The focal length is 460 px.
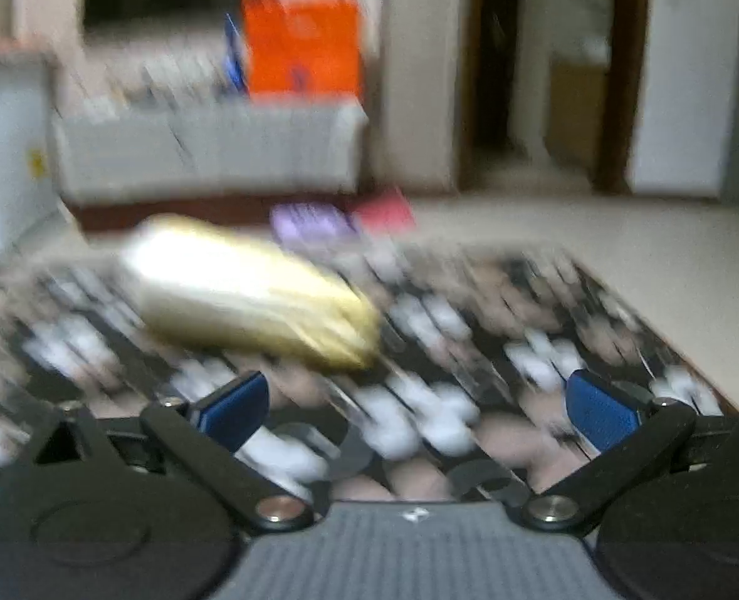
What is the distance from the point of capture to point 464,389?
31.9cm

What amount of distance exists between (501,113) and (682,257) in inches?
71.44

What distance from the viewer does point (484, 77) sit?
285.1 cm

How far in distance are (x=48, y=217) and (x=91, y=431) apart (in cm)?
229.9

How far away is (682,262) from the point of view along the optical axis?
160.4 cm

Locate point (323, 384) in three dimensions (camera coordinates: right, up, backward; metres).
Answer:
(-0.033, -0.060, -0.325)

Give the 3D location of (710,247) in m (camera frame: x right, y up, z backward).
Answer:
(1.589, 0.221, -1.750)

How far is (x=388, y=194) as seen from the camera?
2.037 m

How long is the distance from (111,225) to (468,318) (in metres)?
1.747

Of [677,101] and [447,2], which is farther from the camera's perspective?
[677,101]

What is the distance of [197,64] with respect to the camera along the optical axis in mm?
1761

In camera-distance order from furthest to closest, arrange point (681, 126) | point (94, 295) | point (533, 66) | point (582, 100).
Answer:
point (533, 66) → point (582, 100) → point (681, 126) → point (94, 295)

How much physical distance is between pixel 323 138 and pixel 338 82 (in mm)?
207

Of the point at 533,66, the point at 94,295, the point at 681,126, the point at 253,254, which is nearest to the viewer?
the point at 253,254

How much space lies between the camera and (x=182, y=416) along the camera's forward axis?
0.271ft

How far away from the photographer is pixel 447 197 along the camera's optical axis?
215.4cm

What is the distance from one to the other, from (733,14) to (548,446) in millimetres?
3076

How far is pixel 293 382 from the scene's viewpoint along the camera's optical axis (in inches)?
12.91

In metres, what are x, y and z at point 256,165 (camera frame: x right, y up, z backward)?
(-0.421, 0.483, -1.617)

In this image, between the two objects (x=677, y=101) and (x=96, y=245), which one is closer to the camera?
(x=96, y=245)

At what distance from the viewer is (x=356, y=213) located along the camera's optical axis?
182.9 centimetres

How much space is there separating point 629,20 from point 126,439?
105.40 inches

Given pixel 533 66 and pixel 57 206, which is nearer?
pixel 57 206
